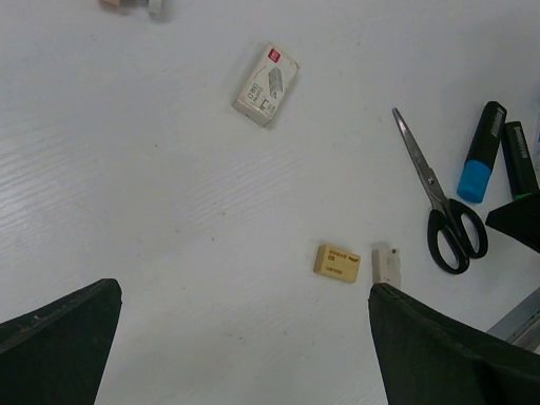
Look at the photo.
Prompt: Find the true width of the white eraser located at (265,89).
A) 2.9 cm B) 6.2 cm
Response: A) 2.9 cm

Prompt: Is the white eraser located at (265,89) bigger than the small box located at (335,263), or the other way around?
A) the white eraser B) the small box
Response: A) the white eraser

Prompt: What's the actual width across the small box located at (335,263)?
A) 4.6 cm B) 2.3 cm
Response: B) 2.3 cm

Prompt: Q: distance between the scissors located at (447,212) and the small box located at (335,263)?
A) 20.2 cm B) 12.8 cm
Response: B) 12.8 cm

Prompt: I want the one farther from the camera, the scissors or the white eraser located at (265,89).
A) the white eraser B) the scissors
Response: B) the scissors

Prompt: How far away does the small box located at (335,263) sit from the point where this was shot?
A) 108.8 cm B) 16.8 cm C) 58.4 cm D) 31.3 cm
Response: D) 31.3 cm

